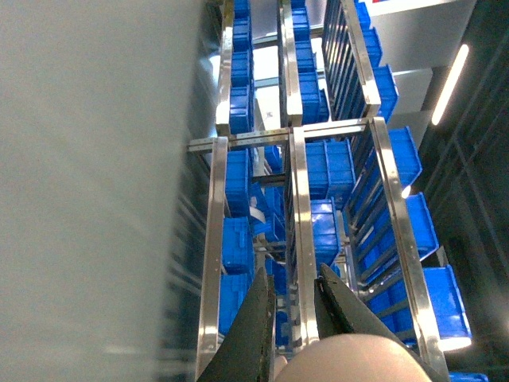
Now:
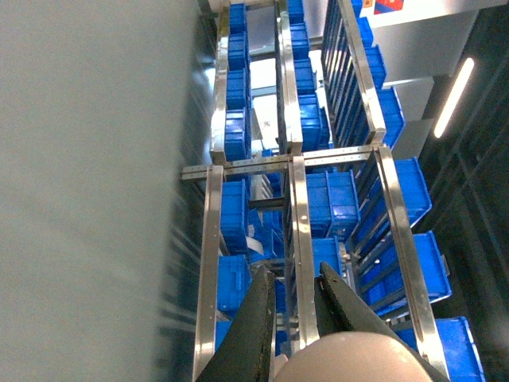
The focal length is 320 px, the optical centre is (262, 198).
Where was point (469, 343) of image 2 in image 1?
[453, 285]
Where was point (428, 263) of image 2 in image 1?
[418, 220]
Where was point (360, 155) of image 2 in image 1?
[356, 127]
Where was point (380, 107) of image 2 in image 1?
[376, 82]
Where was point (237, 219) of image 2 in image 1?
[240, 183]
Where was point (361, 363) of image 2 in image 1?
on the gripper
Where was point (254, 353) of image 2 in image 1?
on the gripper
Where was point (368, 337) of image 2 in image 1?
on the gripper
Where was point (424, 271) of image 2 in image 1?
[414, 227]
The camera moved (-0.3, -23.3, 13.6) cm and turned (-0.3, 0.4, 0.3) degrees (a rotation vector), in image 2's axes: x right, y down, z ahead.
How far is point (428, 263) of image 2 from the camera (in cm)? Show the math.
In image 1: (418, 220)
Lens distortion: small
Without the rotation = (418, 220) rotated by (0.3, -0.4, -0.3) degrees = (415, 217)
Disparity in y = 217 - 263 = -46 px
Pixels from centre = 217 - 198 = 19 px
Depth = (focal length · move down - pixels from centre · move ahead) / disparity = (320 · (-23.3) - 19 · 13.6) / (-46) = (-7456 - 258.4) / (-46) = -7714.4 / (-46) = 167.7 cm
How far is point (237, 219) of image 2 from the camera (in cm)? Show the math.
In image 1: (240, 183)
Lens distortion: small
Without the rotation = (240, 183) rotated by (0.3, -0.4, -0.3) degrees = (238, 181)
Disparity in y = 181 - 219 = -38 px
Pixels from centre = 181 - 198 = -17 px
Depth = (focal length · move down - pixels from centre · move ahead) / disparity = (320 · (-23.3) - (-17) · 13.6) / (-38) = (-7456 - (-231.2)) / (-38) = -7224.8 / (-38) = 190.1 cm
